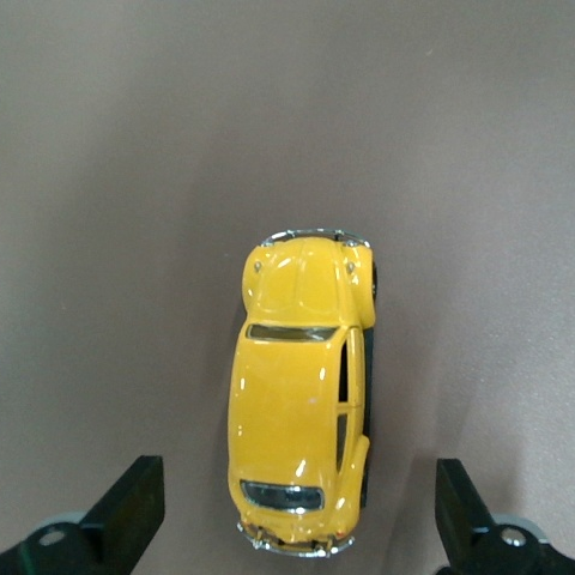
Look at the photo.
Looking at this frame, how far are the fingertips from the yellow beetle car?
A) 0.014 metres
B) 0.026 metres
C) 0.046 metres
C) 0.046 metres
